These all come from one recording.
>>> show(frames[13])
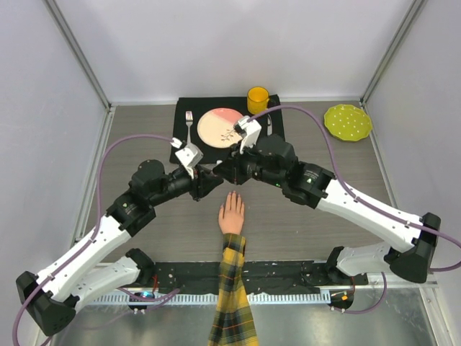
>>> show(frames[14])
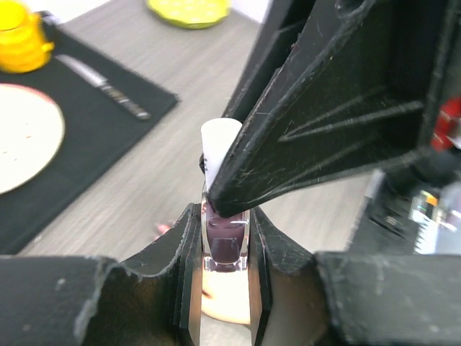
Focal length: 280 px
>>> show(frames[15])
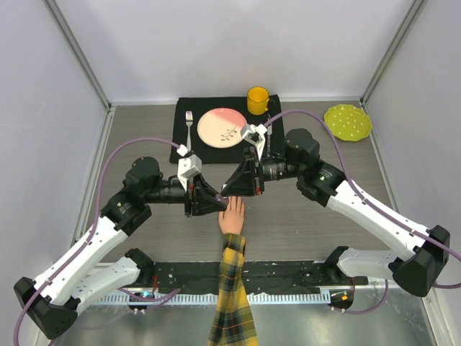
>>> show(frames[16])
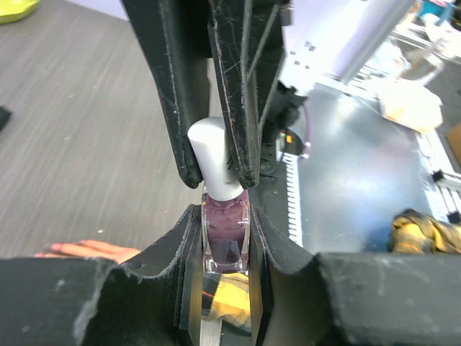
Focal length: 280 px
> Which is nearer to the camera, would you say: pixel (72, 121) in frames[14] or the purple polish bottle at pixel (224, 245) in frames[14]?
the purple polish bottle at pixel (224, 245) in frames[14]
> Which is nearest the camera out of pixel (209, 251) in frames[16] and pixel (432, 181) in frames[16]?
pixel (209, 251) in frames[16]
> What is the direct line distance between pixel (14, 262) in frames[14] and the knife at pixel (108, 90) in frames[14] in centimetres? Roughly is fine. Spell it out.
fifty-three centimetres
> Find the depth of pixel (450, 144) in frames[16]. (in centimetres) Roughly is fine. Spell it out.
eighty-one centimetres
